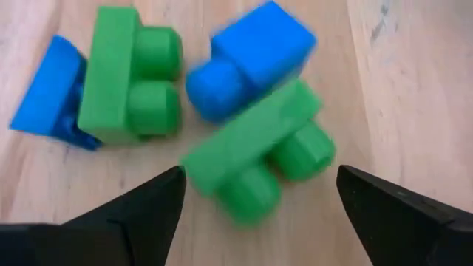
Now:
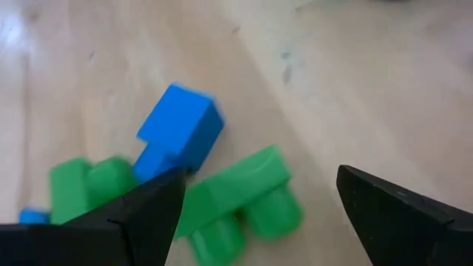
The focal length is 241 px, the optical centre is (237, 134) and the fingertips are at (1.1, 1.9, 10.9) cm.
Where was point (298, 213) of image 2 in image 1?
[331, 146]
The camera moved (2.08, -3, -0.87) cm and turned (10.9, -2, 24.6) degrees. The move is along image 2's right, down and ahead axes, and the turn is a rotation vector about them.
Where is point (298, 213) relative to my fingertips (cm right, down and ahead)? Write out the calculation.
Match in image 1: (331, 146)
Lens distortion: small
Corrected for the turn = (331, 146) rotated by (-10.9, 2, -24.6) degrees = (348, 148)
Disparity in y = 148 - 213 = -65 px
Pixels from centre = 148 - 134 = 14 px
Depth = (focal length * move down - pixels from centre * move ahead) / disparity = (241 * (-3) - 14 * (-0.87)) / (-65) = (-723 - (-12.18)) / (-65) = -710.82 / (-65) = 10.9 cm
Right of the camera = (x - centre x) * depth / focal length = (298 - 237) * 10.9 / 241 = 2.8 cm
Down from the camera = (y - centre y) * depth / focal length = (213 - 134) * 10.9 / 241 = 3.6 cm
From the fingertips = (right, down, depth) - fingertips = (2.8, 3.6, 10.9) - (1.1, 1.9, 10.9) = (1.7, 1.7, 0.0) cm
Between the fingers? maybe
